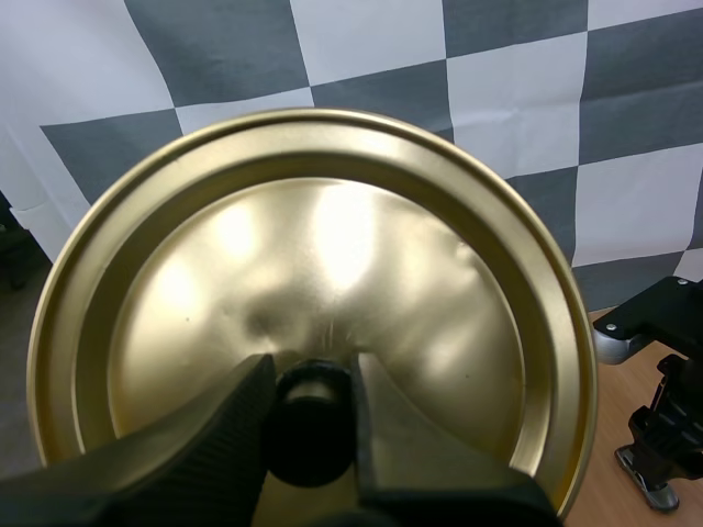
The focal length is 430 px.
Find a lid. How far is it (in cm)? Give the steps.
Position in the image: (297, 235)
Edges: (52, 273), (587, 324)
Apparent size = √((587 − 52)² + (324 − 273)²) = 537 px
Real size ≈ 16.7 cm
Depth = focal length × real size / apparent size = 430 × 16.7 / 537 = 13.4 cm
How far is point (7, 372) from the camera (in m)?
1.94
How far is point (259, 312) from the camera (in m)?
0.14
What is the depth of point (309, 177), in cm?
14.2
